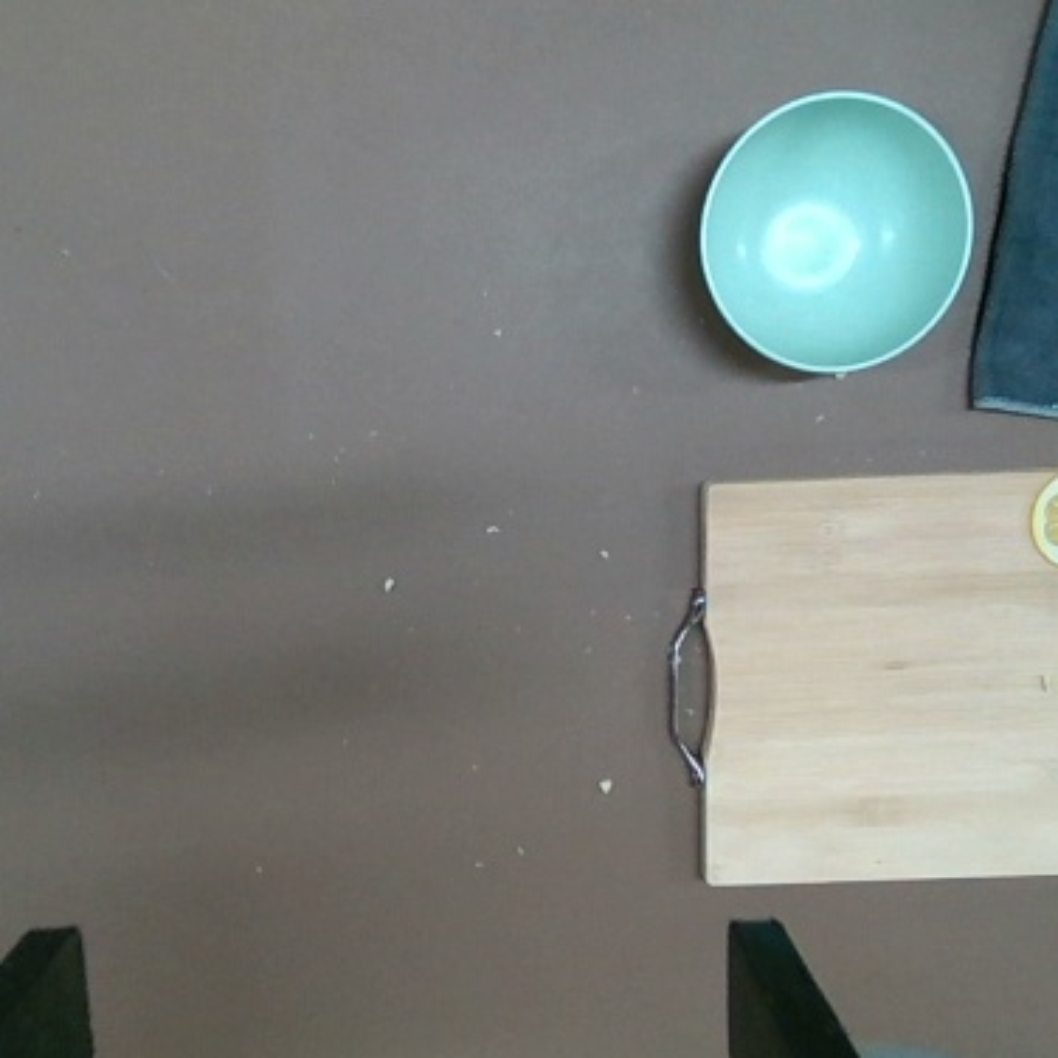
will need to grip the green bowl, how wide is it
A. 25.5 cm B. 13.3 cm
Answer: B
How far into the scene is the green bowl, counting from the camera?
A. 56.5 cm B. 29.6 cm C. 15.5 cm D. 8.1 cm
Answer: A
